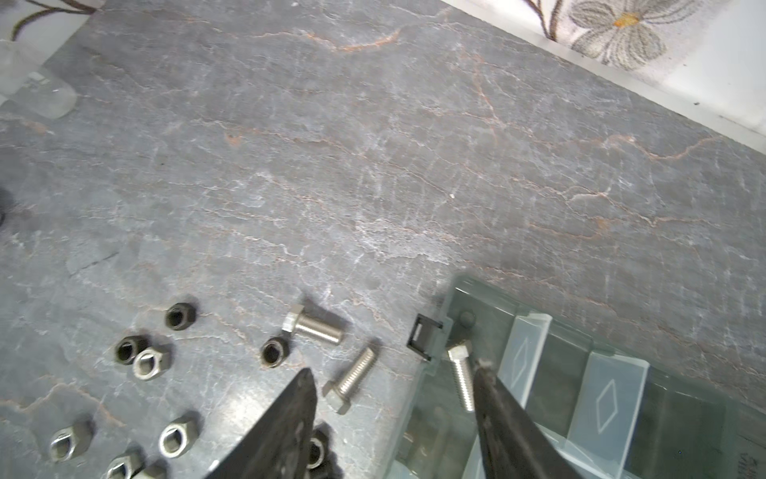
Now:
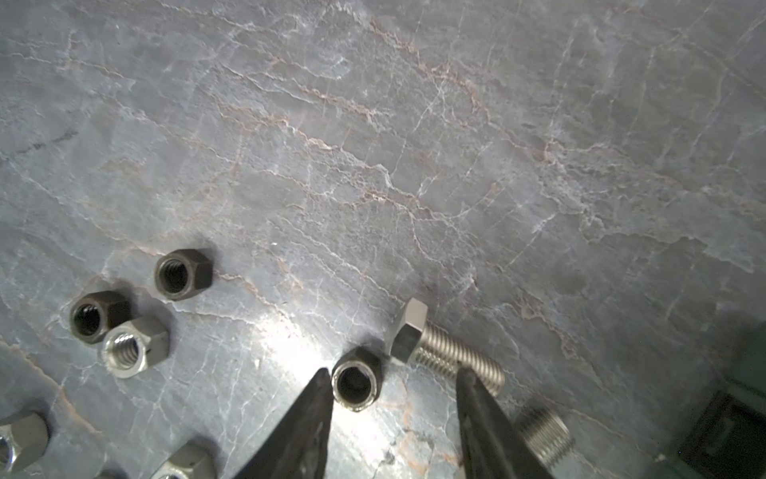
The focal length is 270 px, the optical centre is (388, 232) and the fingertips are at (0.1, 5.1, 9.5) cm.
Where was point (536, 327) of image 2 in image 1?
[361, 308]
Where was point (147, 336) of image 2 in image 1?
[160, 353]
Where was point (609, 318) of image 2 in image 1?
[393, 297]
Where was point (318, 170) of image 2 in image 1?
[251, 251]
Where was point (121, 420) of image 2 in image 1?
[140, 413]
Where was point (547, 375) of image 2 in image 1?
[369, 331]
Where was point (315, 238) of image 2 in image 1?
[251, 285]
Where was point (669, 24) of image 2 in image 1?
[400, 166]
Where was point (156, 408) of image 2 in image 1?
[162, 400]
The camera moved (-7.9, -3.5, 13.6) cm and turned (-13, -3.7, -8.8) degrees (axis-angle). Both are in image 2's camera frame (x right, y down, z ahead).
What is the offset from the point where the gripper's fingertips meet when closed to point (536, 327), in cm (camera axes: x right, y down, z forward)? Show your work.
In image 1: (361, 308)
Lens distortion: small
Corrected for the turn = (361, 308) rotated by (13, 3.7, 8.8) degrees = (373, 241)
Parallax in x = 373 - 536 = -163 px
Pixels from centre = 373 - 388 = -15 px
Depth = (focal length * move right - pixels from centre * move ahead) / parallax = (270 * (-7.9) - (-15) * 13.6) / (-163) = (-2133 - (-204)) / (-163) = -1929 / (-163) = 11.8 cm
Right of the camera: about 6.5 cm
Down from the camera: about 3.9 cm
From the fingertips = (right, down, depth) - fingertips = (6.5, 3.9, 11.8) - (0.1, 5.1, 9.5) = (6.4, -1.2, 2.3) cm
Between the fingers? no
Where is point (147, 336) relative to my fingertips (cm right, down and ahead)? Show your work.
In image 1: (160, 353)
Lens distortion: small, but non-square pixels can throw off triangulation
Depth: about 13.0 cm
Right of the camera: about -11.6 cm
Down from the camera: about 4.7 cm
From the fingertips = (right, down, depth) - fingertips = (-11.6, 4.7, 13.0) - (0.1, 5.1, 9.5) = (-11.7, -0.4, 3.5) cm
Between the fingers? no
